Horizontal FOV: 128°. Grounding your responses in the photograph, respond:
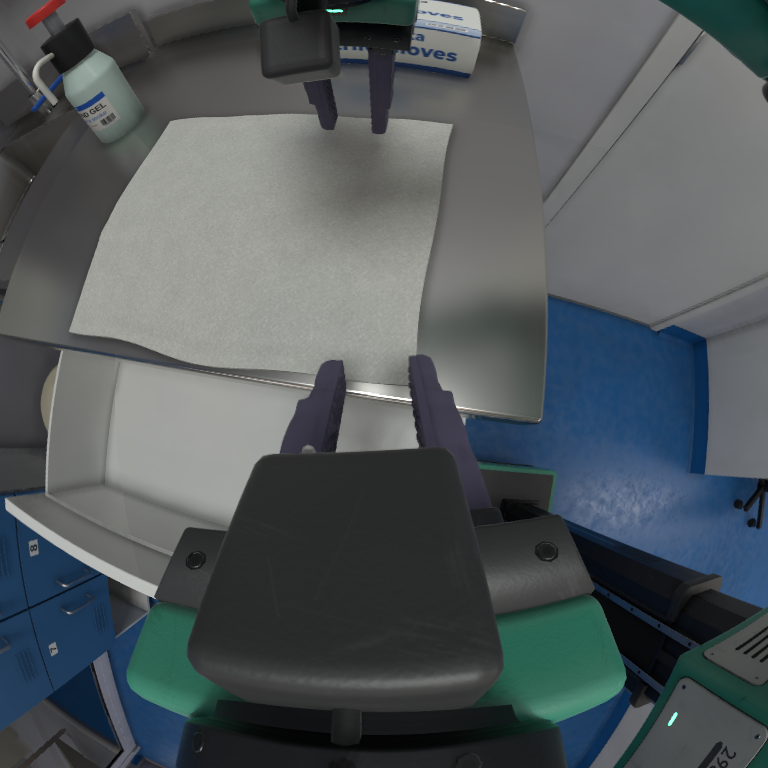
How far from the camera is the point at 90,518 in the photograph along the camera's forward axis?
311 mm

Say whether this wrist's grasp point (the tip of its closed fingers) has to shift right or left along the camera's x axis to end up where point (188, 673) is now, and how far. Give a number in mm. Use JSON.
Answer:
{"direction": "left", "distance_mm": 27}

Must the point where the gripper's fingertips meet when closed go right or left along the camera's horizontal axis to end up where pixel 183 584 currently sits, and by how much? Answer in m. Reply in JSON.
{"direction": "left", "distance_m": 0.034}

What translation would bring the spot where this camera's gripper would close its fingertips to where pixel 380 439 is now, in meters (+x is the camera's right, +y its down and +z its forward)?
(-0.001, 0.084, 0.314)

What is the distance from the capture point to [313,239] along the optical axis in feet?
0.797

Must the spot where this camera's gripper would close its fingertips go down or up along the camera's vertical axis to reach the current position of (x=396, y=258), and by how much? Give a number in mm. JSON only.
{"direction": "up", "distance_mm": 88}

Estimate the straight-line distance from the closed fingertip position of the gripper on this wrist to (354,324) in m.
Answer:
0.077

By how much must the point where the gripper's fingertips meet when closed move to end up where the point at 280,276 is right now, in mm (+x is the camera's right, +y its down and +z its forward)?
(-73, -74, 69)

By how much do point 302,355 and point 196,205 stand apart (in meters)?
0.179

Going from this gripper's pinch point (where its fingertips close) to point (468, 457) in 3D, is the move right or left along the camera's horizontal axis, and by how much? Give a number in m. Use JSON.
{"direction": "right", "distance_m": 0.028}

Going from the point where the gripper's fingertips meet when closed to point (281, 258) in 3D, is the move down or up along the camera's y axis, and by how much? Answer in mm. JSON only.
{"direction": "up", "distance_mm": 89}

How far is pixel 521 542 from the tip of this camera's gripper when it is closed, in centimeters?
12.2

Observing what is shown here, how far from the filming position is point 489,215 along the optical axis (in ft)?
0.842

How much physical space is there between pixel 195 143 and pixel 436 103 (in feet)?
0.842

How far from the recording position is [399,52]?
0.261 m

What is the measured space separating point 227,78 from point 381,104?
288mm

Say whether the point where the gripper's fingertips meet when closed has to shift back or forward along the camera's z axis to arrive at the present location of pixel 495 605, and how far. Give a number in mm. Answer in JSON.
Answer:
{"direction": "back", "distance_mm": 123}

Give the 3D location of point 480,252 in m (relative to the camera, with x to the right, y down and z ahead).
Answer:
(0.077, -0.104, 0.251)

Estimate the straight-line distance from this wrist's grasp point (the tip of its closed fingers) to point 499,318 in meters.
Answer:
0.125

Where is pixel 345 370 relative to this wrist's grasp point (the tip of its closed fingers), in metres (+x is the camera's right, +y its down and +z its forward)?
(-0.022, -0.004, 0.061)
